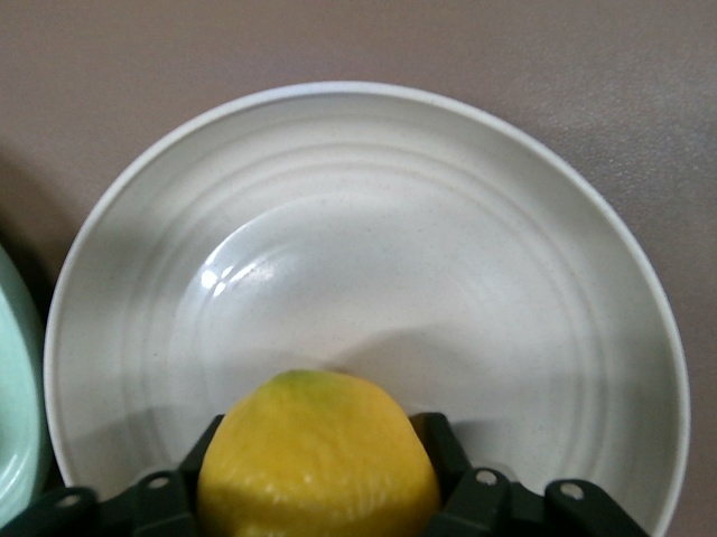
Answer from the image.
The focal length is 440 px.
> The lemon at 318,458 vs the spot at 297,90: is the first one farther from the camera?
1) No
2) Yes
1
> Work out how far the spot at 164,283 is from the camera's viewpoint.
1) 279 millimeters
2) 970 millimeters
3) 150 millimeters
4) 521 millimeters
3
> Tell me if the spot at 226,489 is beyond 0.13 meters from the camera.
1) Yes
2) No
2
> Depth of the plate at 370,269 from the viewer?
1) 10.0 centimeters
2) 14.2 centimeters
2
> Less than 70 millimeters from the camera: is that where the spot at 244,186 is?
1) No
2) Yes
1
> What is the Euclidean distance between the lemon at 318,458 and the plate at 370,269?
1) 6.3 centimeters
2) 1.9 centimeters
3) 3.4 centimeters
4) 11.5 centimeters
1
